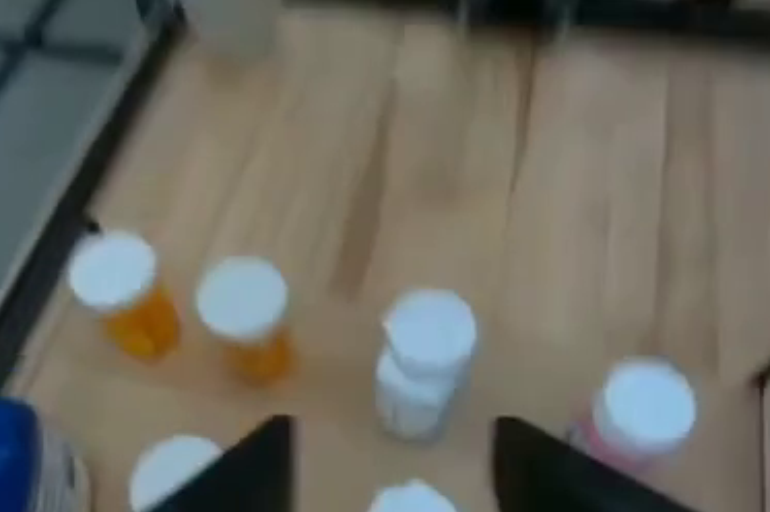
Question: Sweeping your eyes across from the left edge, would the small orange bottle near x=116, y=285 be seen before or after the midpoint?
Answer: Before

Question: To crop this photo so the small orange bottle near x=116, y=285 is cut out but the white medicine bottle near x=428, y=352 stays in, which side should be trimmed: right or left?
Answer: Left

